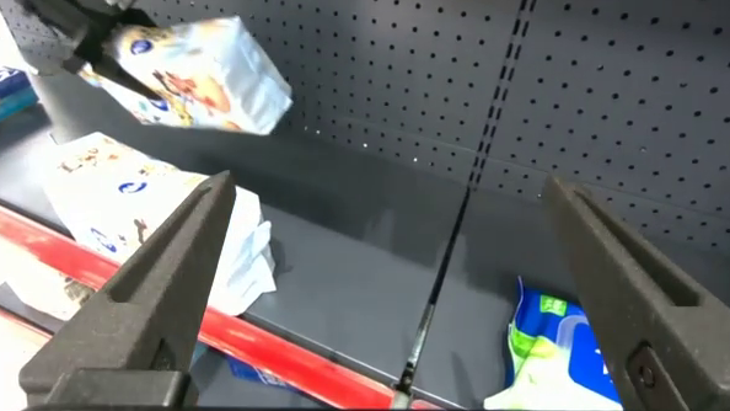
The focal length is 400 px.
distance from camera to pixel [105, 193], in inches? 13.4 inches.
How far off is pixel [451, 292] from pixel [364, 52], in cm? 29.8 centimeters.
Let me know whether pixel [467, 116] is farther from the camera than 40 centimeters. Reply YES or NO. YES.
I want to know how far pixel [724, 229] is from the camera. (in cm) 45.5 centimeters.
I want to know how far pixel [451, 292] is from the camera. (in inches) 16.3 inches.
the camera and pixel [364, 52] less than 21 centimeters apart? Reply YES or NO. NO.
